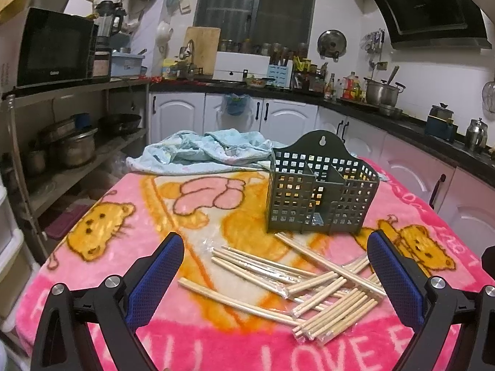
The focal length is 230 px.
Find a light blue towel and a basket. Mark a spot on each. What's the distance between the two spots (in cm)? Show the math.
Light blue towel: at (186, 152), depth ≈ 54.6 cm
Basket: at (322, 188), depth ≈ 35.4 cm
Difference across the image ≈ 31.1 cm
Depth difference = 54.6 - 35.4 = 19.2 cm
Distance = sqrt(difference across the image^2 + depth difference^2) = sqrt(31.1^2 + 19.2^2) = 36.5 cm
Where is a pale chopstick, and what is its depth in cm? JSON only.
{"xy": [314, 256], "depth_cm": 29.9}
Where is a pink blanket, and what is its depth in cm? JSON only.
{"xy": [237, 361], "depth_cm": 15.6}
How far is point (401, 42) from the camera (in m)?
1.223
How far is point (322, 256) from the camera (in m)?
0.297
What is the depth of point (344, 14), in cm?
177.0
